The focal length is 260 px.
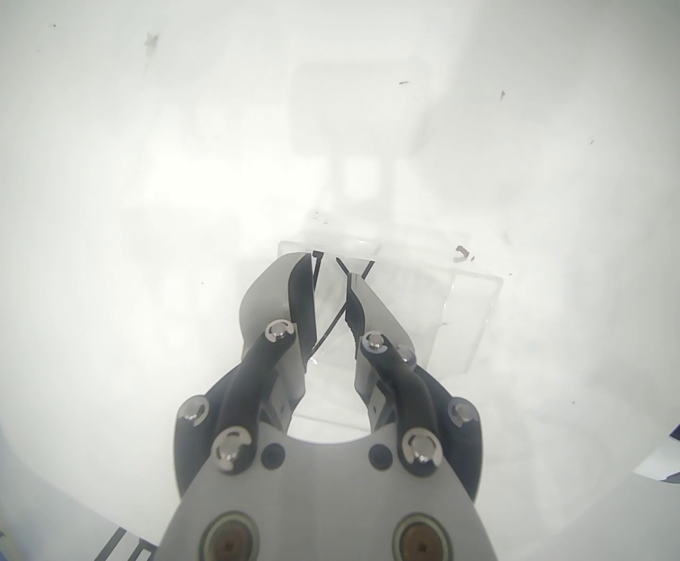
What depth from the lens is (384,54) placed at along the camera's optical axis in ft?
0.381

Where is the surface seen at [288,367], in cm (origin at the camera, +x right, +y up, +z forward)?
(-1.4, -2.9, 8.4)

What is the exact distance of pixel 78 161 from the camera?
15.5 centimetres

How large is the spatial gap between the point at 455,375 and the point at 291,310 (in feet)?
0.395

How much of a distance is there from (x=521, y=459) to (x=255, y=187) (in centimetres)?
25.4

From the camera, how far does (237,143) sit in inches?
5.43

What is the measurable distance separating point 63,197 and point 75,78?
0.255ft

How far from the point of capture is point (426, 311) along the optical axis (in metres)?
0.148

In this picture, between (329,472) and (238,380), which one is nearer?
(329,472)

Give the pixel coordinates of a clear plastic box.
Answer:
[470, 309]

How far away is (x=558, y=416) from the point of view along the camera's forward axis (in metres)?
0.155

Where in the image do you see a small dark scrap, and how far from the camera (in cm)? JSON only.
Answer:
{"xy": [463, 253], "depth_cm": 13.6}

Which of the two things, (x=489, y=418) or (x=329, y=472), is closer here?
(x=329, y=472)

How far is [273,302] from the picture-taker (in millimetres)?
100

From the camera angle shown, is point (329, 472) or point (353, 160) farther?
point (353, 160)

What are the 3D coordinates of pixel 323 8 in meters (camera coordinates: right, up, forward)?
(-0.003, 0.130, 0.114)

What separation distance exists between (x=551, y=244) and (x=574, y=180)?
32 millimetres

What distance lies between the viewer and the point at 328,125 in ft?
0.422

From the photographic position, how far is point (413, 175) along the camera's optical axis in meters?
0.129
